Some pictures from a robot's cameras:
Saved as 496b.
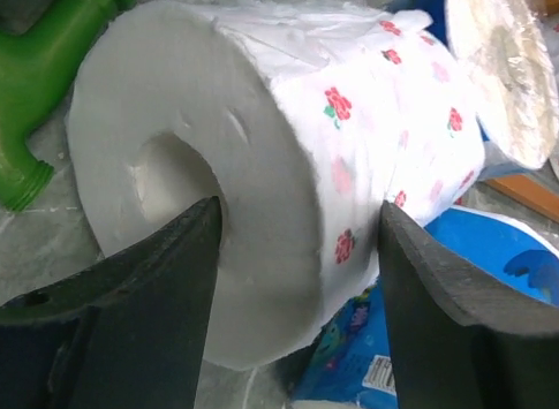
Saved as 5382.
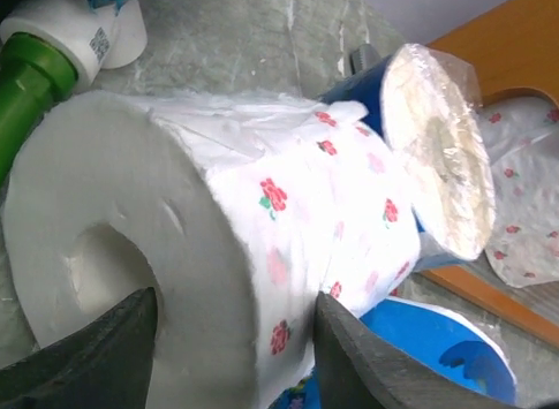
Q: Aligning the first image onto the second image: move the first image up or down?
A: Down
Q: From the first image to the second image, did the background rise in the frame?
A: No
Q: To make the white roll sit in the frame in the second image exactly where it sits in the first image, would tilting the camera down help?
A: Yes
